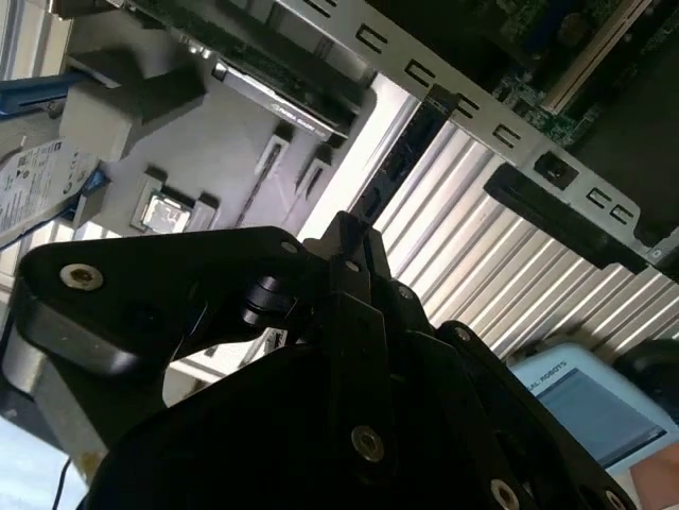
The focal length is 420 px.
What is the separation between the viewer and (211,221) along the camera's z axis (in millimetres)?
365

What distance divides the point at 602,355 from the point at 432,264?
22.7cm

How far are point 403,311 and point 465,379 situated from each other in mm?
27

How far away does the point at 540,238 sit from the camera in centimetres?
38.1

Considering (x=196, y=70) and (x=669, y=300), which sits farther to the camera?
(x=669, y=300)

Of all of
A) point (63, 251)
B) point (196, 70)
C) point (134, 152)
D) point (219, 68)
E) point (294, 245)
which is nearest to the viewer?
point (63, 251)

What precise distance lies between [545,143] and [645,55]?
207 mm

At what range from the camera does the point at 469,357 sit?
105 mm

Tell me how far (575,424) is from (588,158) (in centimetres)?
30.3

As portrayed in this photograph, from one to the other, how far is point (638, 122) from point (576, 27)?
0.258ft

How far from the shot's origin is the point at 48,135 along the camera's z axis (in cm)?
25.0

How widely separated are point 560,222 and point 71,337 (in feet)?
0.730

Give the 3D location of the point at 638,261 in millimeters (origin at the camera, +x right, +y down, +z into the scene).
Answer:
(155, 4, 215)

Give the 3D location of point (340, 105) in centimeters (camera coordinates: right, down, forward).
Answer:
(0.1, -10.3, 29.1)

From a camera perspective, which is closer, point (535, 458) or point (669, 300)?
point (535, 458)

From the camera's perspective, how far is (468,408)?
79mm

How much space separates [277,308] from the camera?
4.23 inches

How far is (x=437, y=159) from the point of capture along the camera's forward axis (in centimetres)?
34.7

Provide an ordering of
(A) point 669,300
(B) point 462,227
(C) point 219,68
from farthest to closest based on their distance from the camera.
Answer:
(A) point 669,300
(B) point 462,227
(C) point 219,68

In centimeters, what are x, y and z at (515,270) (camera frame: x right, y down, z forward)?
(16.8, 1.5, 39.8)

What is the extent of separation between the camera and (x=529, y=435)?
8.9 centimetres

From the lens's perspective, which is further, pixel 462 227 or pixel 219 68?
pixel 462 227

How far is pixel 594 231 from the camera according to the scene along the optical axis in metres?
0.211
